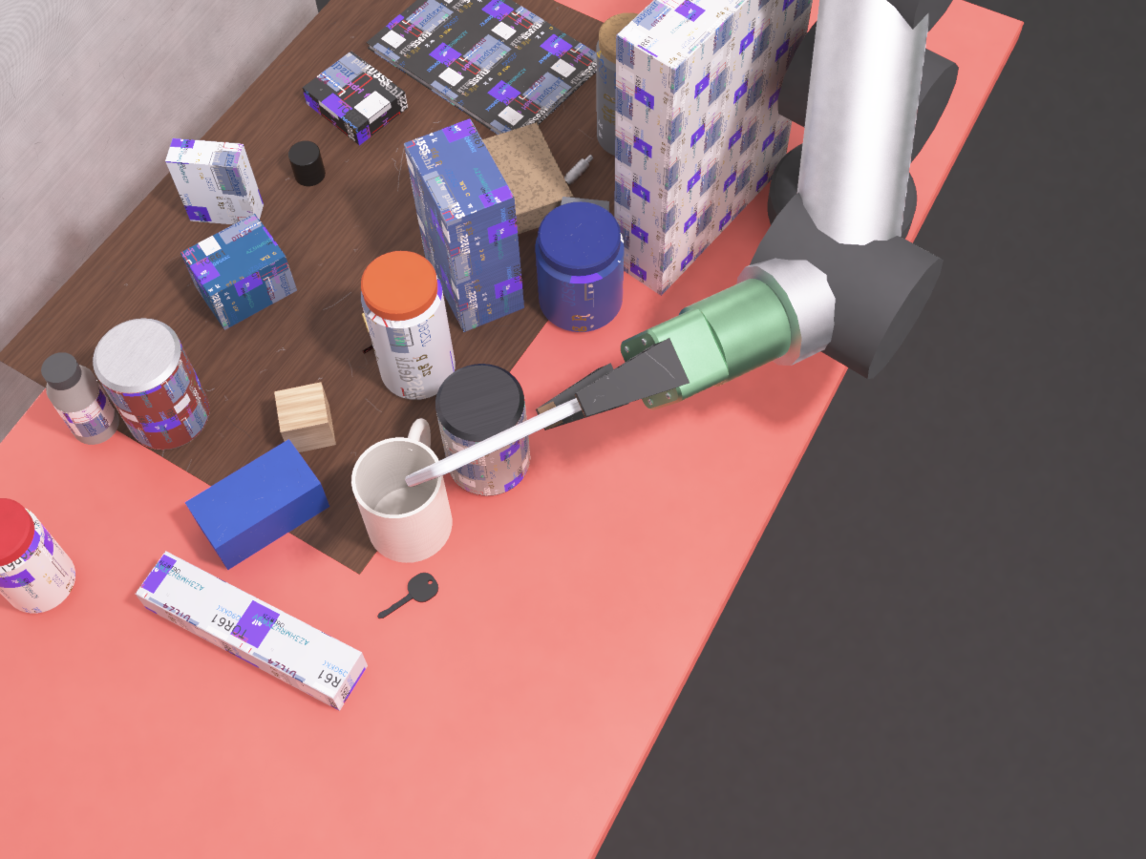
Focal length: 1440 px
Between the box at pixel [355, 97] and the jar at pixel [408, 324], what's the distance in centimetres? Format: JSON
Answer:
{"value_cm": 36}
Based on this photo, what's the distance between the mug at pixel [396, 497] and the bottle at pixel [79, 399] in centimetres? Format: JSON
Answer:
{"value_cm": 28}
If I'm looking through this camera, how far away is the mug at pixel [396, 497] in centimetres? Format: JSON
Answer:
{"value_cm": 126}
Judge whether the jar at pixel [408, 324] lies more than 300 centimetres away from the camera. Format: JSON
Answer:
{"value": false}
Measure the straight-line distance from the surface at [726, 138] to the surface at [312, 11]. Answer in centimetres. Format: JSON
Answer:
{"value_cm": 109}
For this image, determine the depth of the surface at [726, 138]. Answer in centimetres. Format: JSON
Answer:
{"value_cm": 126}
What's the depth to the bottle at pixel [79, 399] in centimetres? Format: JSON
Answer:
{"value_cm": 124}
